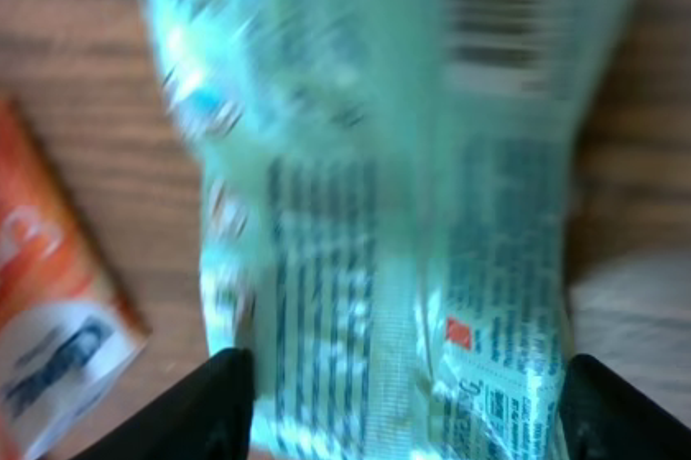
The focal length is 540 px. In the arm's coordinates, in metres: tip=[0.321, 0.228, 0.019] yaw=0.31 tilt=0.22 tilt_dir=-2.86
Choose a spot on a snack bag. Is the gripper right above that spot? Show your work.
Snack bag: pixel (15, 332)
Spot straight below the gripper: (410, 379)
Gap right in the picture: about -0.091 m
Gap up in the picture: about -0.008 m (measured in the arm's xy plane; from this camera angle, the point appears above the landing spot)
Picture right, in the arm's axes = (cos(yaw), sin(yaw)) = (cos(0.31), sin(0.31)) = (0.952, 0.305)
Picture up, in the arm's axes = (-sin(yaw), cos(yaw)) = (-0.305, 0.952)
Move = gap right * picture right + gap up * picture up = -0.091 * (0.952, 0.305) + (-0.008) * (-0.305, 0.952) = (-0.084, -0.035) m
Target = tip + move = (0.321, 0.228) + (-0.084, -0.035) = (0.237, 0.193) m
Distance to move = sqrt((-0.084)^2 + (-0.035)^2) = 0.091 m
Lined up (within 0.02 m)? 0.091 >= 0.02, so no
